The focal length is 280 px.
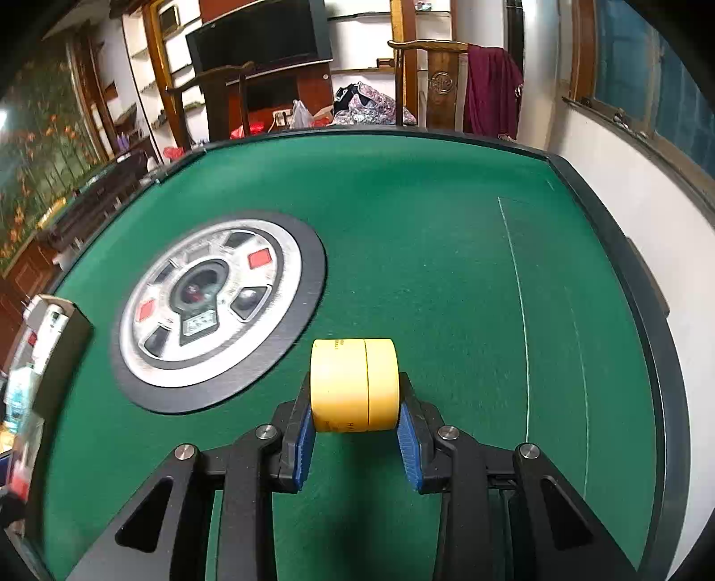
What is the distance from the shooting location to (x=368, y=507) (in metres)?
0.11

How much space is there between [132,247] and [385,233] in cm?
35.6

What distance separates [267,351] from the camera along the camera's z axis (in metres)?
0.17

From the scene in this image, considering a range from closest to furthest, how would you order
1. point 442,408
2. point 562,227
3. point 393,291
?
point 442,408 < point 393,291 < point 562,227

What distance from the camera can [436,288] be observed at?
0.20 m

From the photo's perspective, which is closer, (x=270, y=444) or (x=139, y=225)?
(x=270, y=444)

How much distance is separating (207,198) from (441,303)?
1.167 feet

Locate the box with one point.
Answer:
(67, 326)

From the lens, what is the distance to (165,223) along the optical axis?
1.038 ft

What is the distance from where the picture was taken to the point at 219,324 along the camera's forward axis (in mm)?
191

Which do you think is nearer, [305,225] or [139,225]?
[305,225]

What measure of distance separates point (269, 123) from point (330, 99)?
1.863 feet

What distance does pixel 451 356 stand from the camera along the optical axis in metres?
0.16

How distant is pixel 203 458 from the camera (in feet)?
0.21

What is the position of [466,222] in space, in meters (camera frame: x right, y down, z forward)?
(0.110, -0.084, 0.243)

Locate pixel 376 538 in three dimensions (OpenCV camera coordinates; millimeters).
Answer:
(11, 115, 101)

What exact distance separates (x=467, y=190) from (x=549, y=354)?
0.22m

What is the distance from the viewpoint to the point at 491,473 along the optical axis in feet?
0.20
